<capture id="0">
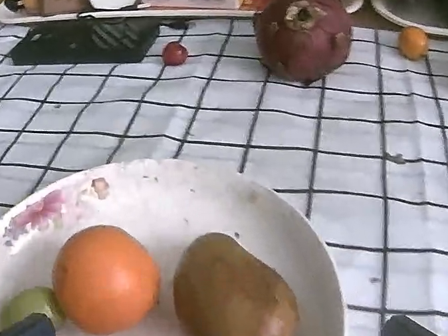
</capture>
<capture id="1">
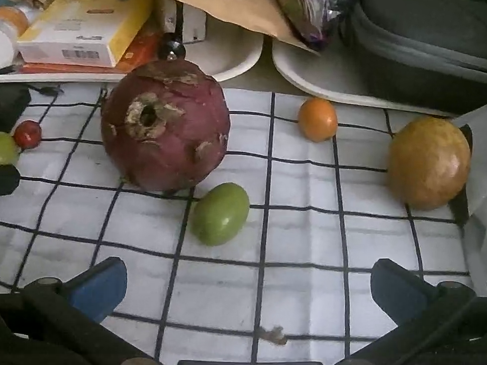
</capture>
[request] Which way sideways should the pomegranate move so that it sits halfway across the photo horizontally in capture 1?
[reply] right
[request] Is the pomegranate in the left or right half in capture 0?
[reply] right
